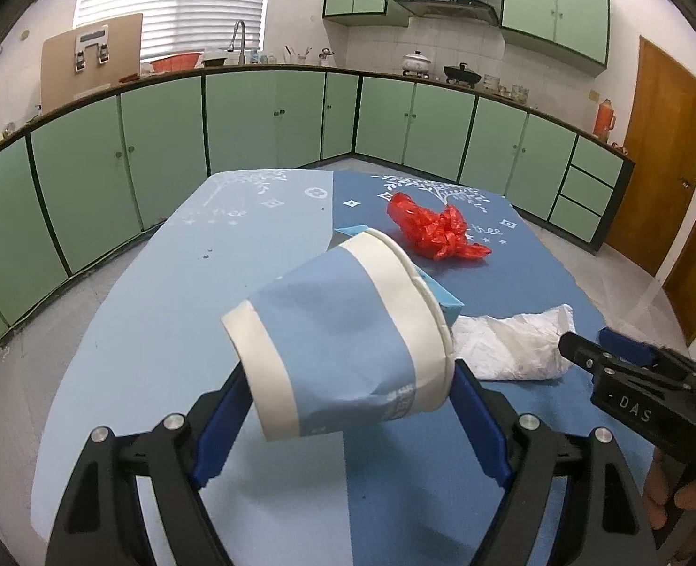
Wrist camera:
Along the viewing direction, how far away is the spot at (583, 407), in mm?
That's 157 mm.
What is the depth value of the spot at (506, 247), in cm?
That's 33.6 cm.
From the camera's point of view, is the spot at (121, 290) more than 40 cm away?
Nope
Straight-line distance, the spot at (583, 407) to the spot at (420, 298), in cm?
Roughly 19.4 cm in a straight line.
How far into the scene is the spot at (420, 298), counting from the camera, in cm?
Its depth is about 10.6 cm.
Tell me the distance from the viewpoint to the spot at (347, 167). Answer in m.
Roughly 2.136 m.
